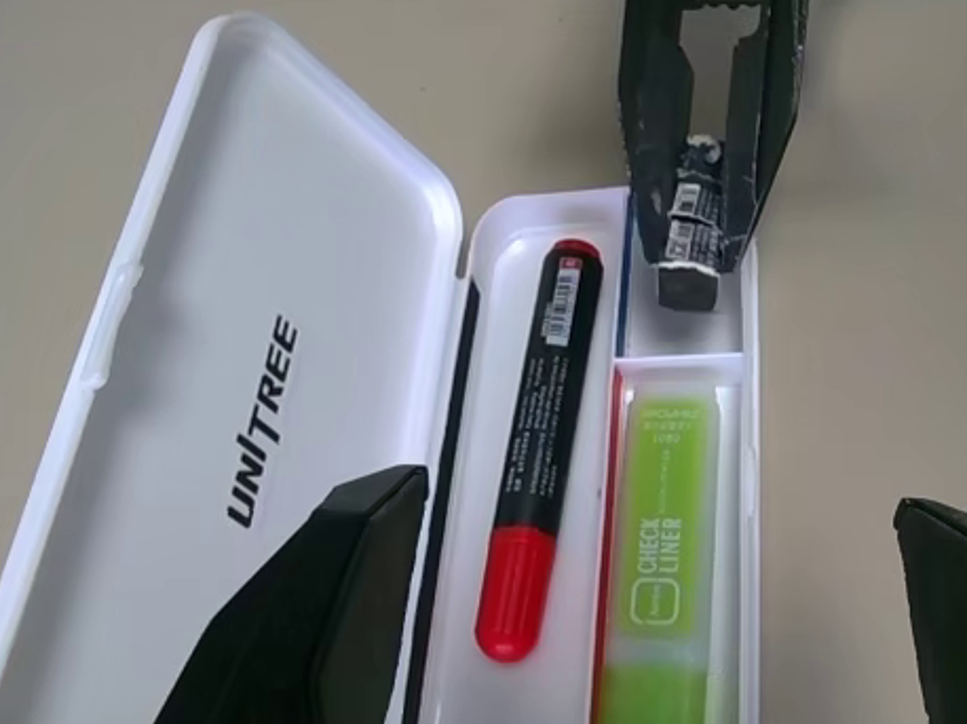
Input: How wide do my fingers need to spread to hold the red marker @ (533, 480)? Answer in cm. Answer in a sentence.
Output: For the red marker @ (533, 480), the width is 1.6 centimetres.
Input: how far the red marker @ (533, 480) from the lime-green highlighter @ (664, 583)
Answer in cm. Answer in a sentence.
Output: Going straight from the red marker @ (533, 480) to the lime-green highlighter @ (664, 583) covers 4.4 centimetres.
